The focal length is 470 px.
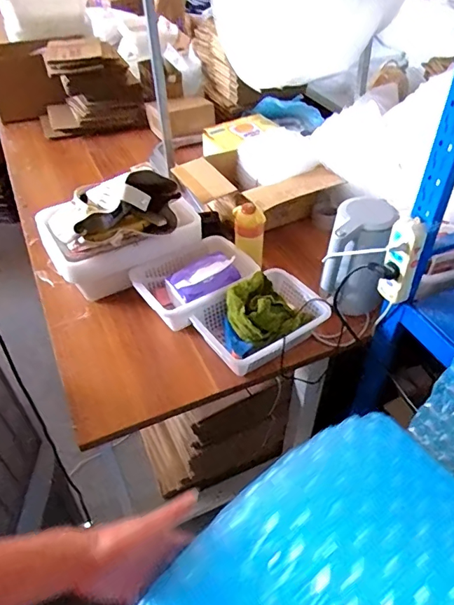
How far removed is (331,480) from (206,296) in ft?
1.82

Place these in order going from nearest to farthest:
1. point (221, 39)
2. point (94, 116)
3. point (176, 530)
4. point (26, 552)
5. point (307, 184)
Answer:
point (26, 552) → point (176, 530) → point (307, 184) → point (221, 39) → point (94, 116)

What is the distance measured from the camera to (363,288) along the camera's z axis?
3.469 ft

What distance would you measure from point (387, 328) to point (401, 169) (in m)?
0.51

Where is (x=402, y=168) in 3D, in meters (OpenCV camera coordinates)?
(0.476, -0.364, 1.267)

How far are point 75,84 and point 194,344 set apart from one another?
1220 millimetres

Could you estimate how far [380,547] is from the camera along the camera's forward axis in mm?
483

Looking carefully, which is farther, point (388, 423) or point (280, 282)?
point (280, 282)

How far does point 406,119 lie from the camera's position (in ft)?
4.12

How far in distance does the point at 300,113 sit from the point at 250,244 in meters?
0.86

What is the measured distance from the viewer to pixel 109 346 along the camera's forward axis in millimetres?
1079

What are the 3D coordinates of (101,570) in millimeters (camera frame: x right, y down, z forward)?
(-129, 274, 478)

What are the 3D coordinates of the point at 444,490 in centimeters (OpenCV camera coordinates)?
(27.1, 23.4, 58.1)

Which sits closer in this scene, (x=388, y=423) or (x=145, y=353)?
(x=388, y=423)

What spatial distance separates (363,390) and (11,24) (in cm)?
192.4

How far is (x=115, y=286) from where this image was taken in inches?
44.46

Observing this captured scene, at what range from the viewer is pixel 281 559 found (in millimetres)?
486

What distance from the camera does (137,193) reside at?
100.6cm

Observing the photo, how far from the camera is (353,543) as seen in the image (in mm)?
485

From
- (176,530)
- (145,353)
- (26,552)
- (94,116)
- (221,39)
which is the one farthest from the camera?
(94,116)

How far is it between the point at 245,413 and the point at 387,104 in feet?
3.31

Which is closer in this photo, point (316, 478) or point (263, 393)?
point (316, 478)

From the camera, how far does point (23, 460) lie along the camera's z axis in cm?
90.2
